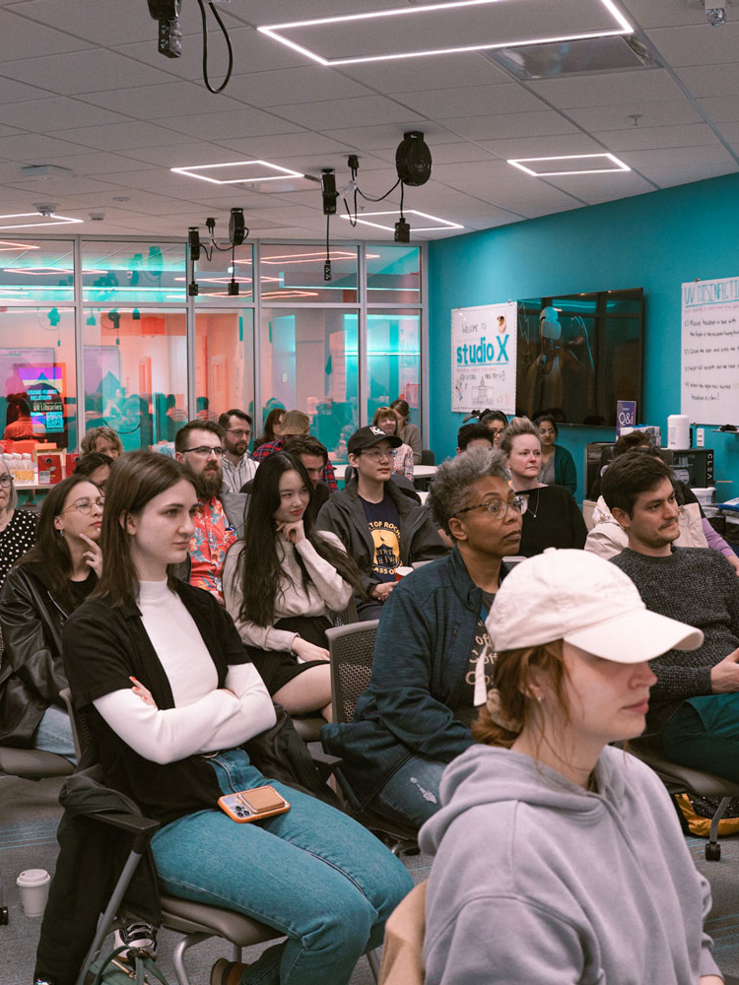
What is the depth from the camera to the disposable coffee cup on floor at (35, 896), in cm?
332.6
